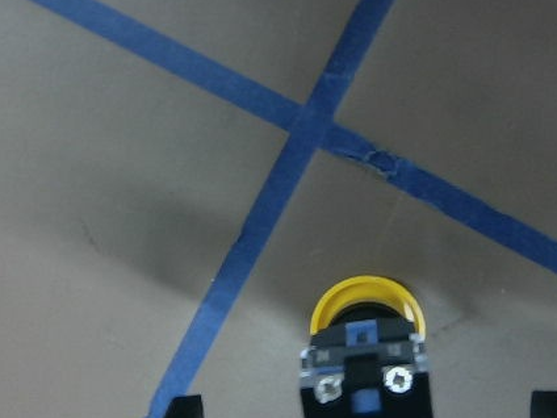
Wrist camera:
Query: For this image, determine the depth of the point at (x=37, y=327). Report lengths in metres. A rough figure will do. Use a full sentence.
Result: Looking through the camera, the point at (x=37, y=327) is about 0.22 metres away.
Query: Depth of the point at (x=414, y=226) from the viewer (metres)? A rough figure will do. Use a full sentence.
Result: The range from the camera to the point at (x=414, y=226) is 0.20 metres.
Query: Does the point at (x=360, y=192) fall at a range of less than 0.5 metres from the camera?
Result: yes
Query: How far from the camera would you say the point at (x=439, y=191) is (metres)? A rough figure will do. Use a full sentence.
Result: Measured from the camera, the point at (x=439, y=191) is 0.20 metres away.
